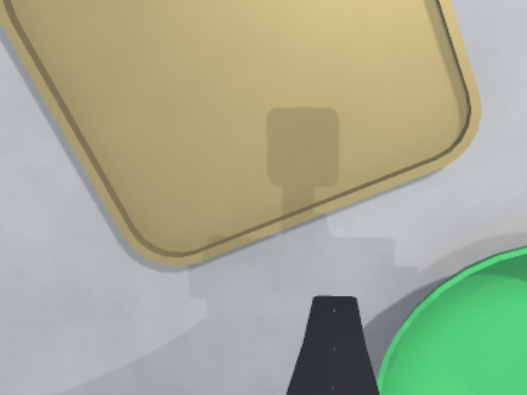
Query: Measured only along the gripper's pointing direction, how far away from the fingertips is the tray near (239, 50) in centimeters?
Result: 19.0 cm
Query: Self-check: in my camera frame, up or down to aim at the tray?
Result: up
Query: Which way is the tray, left or right of the gripper jaws?
Result: left
